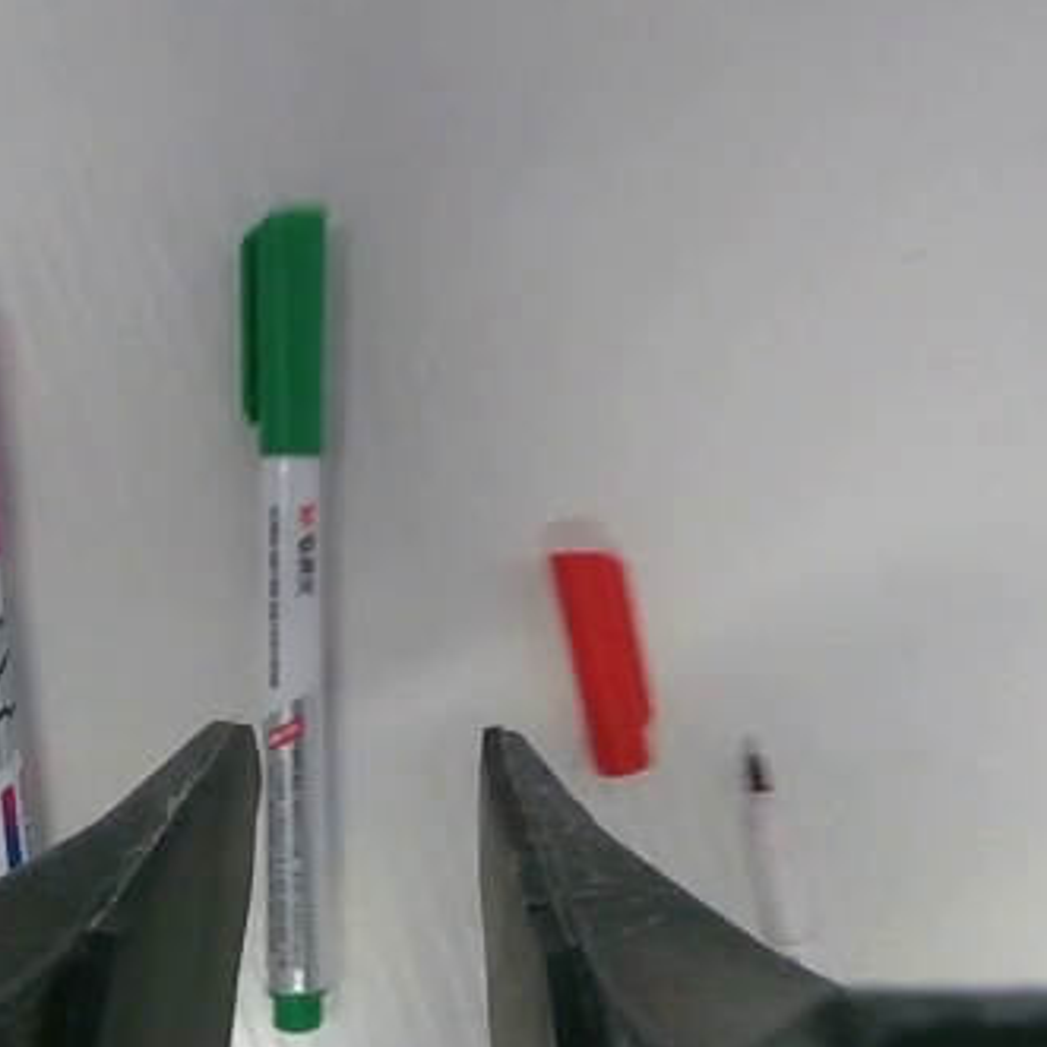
If this photo were turned upside down, would the green cap at pixel x=283, y=251 show up to the left or right of the red cap at pixel x=593, y=583?
(1) left
(2) right
=> 2
If a vertical line is drawn on the image halfway between the green cap at pixel x=283, y=251 and the red cap at pixel x=593, y=583, is the green cap at pixel x=283, y=251 to its left or right?
(1) left
(2) right
=> 1
If you rotated this photo by 180 degrees, would the green cap at pixel x=283, y=251 be the higher of the two, compared with the red cap at pixel x=593, y=583?
(1) no
(2) yes
=> 1
